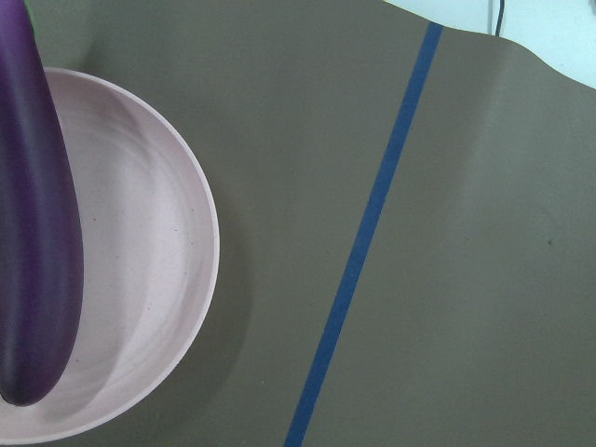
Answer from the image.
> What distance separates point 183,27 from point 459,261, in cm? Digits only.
23.5
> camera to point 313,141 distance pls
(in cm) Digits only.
28.1
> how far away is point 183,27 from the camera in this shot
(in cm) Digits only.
28.1
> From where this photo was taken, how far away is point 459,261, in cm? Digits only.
28.2
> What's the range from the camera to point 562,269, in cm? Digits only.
28.8
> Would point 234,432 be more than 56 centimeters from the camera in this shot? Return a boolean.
False
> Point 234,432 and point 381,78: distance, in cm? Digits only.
24.3
